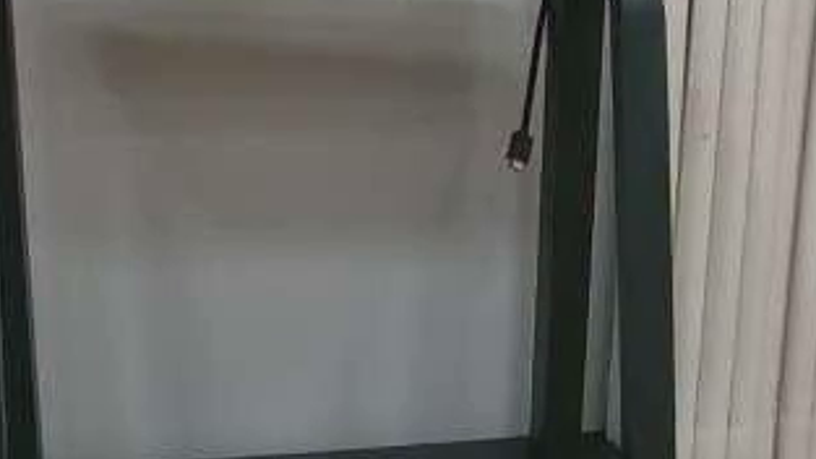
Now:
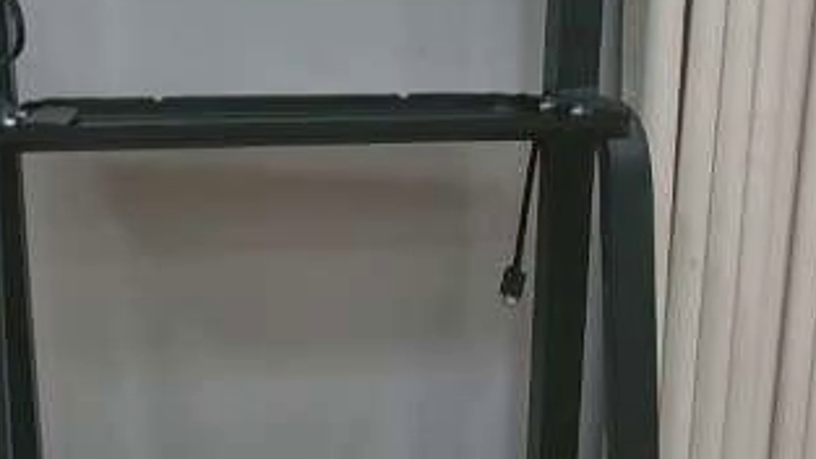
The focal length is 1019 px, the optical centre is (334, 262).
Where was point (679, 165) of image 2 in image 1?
[691, 34]
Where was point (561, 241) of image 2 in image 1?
[570, 108]
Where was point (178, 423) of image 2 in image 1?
[174, 310]
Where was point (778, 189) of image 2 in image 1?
[793, 60]
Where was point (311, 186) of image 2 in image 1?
[312, 62]
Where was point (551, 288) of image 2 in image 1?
[559, 158]
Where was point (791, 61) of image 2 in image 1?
out of view
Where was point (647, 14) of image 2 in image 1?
out of view
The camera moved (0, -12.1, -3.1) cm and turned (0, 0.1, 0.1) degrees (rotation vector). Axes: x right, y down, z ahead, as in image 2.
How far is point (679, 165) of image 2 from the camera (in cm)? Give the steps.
In image 1: (691, 34)
Lens distortion: small
Corrected for the turn = (691, 34) rotated by (0, -0.1, -0.1) degrees = (689, 34)
Shift in y = 34 - 165 = -131 px
Pixels from centre = 34 - 262 = -228 px
Depth = (focal length * move down - pixels from centre * move ahead) / shift = (1019 * (-12.1) - (-228) * (-3.1)) / (-131) = (-12329.9 - 706.8) / (-131) = -13036.7 / (-131) = 99.5 cm
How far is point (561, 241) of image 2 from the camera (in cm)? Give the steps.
In image 1: (570, 108)
Lens distortion: small
Corrected for the turn = (570, 108) rotated by (0, -0.1, -0.1) degrees = (568, 108)
Shift in y = 108 - 241 = -133 px
Pixels from centre = 108 - 262 = -154 px
Depth = (focal length * move down - pixels from centre * move ahead) / shift = (1019 * (-12.1) - (-154) * (-3.1)) / (-133) = (-12329.9 - 477.4) / (-133) = -12807.3 / (-133) = 96.3 cm
